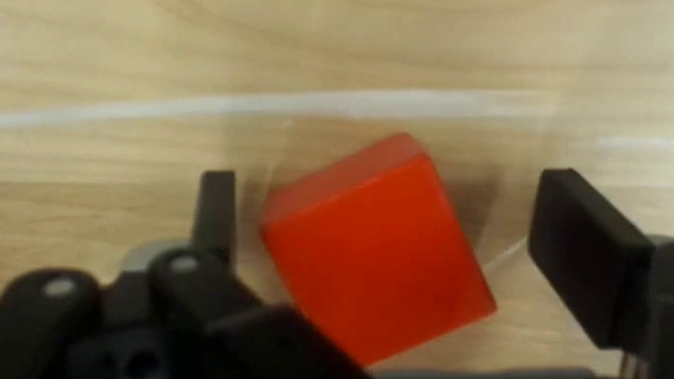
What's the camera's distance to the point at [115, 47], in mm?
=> 165mm
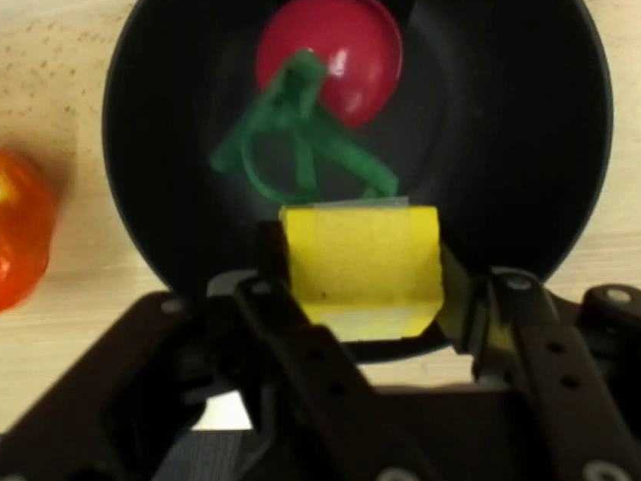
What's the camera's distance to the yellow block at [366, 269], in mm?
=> 150mm
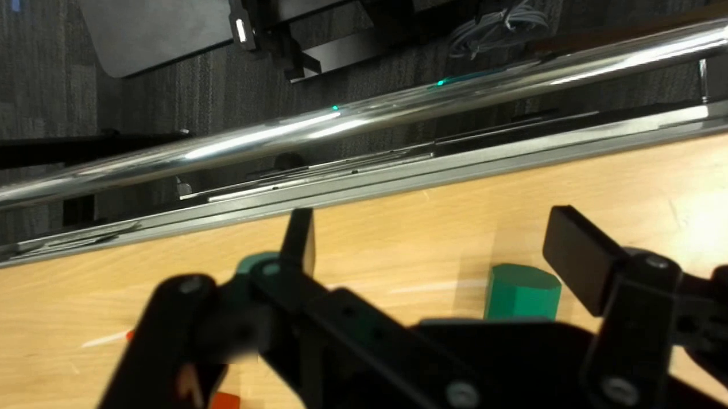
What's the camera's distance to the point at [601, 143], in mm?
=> 245mm
